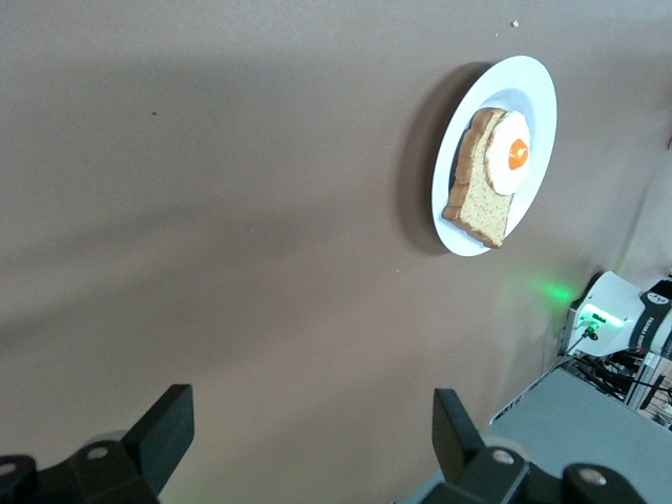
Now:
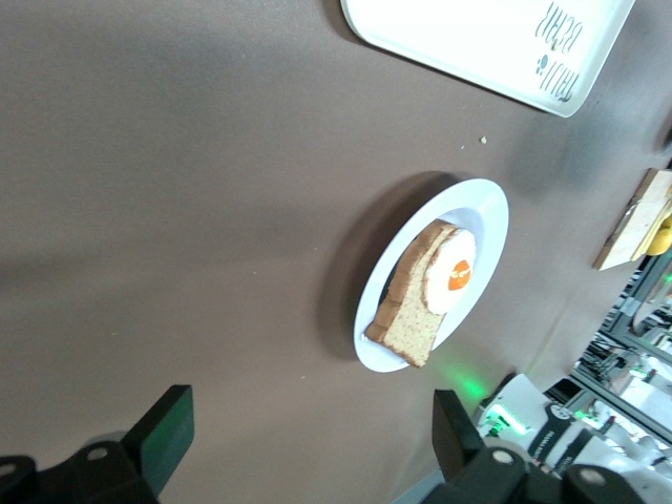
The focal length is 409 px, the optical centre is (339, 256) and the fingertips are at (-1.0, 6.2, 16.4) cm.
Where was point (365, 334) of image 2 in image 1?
[443, 216]
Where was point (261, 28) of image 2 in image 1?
out of view
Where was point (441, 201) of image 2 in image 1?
[484, 83]
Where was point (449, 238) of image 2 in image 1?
[501, 120]
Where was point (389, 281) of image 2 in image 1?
[454, 168]
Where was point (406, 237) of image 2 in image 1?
[460, 124]
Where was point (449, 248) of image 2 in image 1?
[503, 129]
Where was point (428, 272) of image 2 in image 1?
[488, 154]
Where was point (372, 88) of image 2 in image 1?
out of view
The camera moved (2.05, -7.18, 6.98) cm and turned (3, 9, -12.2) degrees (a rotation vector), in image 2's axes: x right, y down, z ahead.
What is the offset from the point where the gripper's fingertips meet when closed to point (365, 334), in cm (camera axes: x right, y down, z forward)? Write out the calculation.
In image 1: (443, 216)
Lens distortion: small
With the camera's turn undone = (443, 216) rotated by (-3, -9, 12.2) degrees = (381, 254)
Disparity in y = 254 − 334 = -80 px
Pixels from centre = 254 − 256 = -2 px
Depth = (focal length × move down − pixels from centre × move ahead) ÷ disparity = (409 × (-7.18) − (-2) × 6.98) ÷ (-80) = (-2936.62 − (-13.96)) ÷ (-80) = -2922.66 ÷ (-80) = 36.5 cm
Right of the camera = (x − centre x) × depth ÷ focal length = (365 − 339) × 36.5 ÷ 409 = 2.3 cm
Down from the camera = (y − centre y) × depth ÷ focal length = (334 − 256) × 36.5 ÷ 409 = 7.0 cm
From the fingertips = (right, down, depth) − fingertips = (2.3, 7.0, 36.5) − (-1.0, 6.2, 16.4) = (3.3, 0.8, 20.1) cm
Is that point where the fingertips would close? no
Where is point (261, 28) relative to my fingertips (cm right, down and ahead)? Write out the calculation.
In image 1: out of view, so can't triangulate
Depth ≈ 21.7 cm
Right of the camera = (x − centre x) × depth ÷ focal length = (261 − 339) × 21.7 ÷ 409 = -4.1 cm
Down from the camera = (y − centre y) × depth ÷ focal length = (28 − 256) × 21.7 ÷ 409 = -12.1 cm
From the fingertips = (right, down, depth) − fingertips = (-4.1, -12.1, 21.7) − (-1.0, 6.2, 16.4) = (-3.1, -18.3, 5.3) cm
Is that point where the fingertips would close? no
